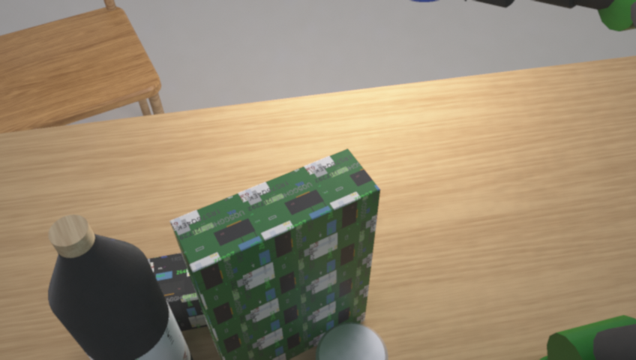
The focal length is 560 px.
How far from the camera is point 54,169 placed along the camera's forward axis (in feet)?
2.91

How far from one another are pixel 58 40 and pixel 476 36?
1.56 metres

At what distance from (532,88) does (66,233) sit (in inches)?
33.05

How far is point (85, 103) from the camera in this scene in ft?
4.42

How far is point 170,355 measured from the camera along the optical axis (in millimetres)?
571

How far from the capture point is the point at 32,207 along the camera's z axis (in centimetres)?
83.8

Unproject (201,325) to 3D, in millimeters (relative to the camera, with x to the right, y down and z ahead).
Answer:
(-148, 185, 707)

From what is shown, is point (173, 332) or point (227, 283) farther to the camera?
point (173, 332)

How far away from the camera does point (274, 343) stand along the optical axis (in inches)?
24.70

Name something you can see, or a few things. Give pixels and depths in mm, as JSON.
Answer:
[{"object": "box", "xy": [283, 259], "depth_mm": 512}, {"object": "bottle", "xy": [110, 297], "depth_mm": 459}]

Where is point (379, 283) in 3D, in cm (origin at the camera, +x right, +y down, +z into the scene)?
(8.2, 13.9, 74.9)

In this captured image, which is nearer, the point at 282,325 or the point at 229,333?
the point at 229,333

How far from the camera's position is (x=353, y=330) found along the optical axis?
2.195 feet

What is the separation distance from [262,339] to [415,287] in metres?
0.24

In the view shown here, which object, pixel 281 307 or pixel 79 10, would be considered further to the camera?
pixel 79 10

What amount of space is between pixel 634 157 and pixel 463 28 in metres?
1.53

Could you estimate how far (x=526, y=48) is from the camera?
221.5 centimetres

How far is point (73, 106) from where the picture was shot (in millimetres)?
1341
